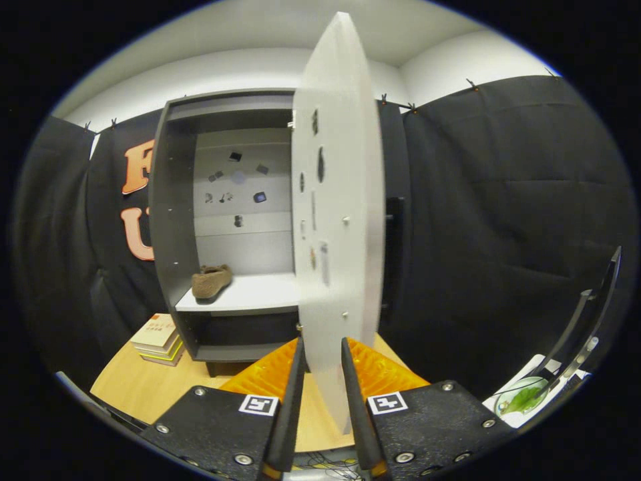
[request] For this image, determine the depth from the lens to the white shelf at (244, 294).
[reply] 52.3 centimetres
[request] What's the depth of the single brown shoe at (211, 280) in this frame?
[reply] 46.4 centimetres
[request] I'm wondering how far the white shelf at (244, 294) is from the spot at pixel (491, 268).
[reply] 96.1 centimetres
